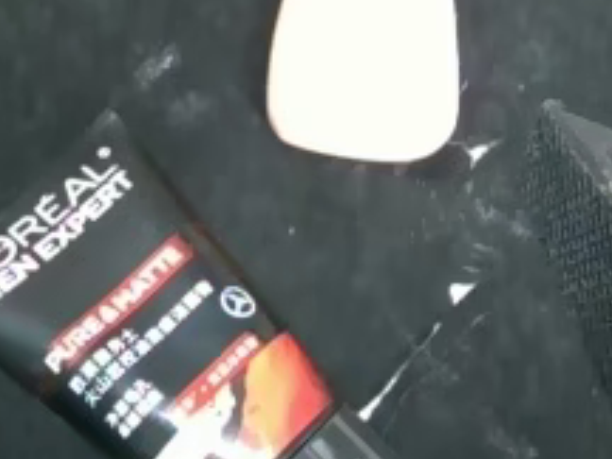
How far apart are the surface at <389, 250> and the surface at <392, 131> in real space, point to point in meters?
0.038 meters.
the surface at <389, 250> further from lens than the surface at <69, 284>
Yes.
How do the surface at <267, 341> and the surface at <392, 131> compare, which is closer to the camera?
The surface at <267, 341>.
Kindly provide the distance between the surface at <29, 1> and the surface at <494, 355>. Answer in meters.
0.172 meters.
What's the depth of the surface at <494, 355> in this frame in meters?
0.288 meters.
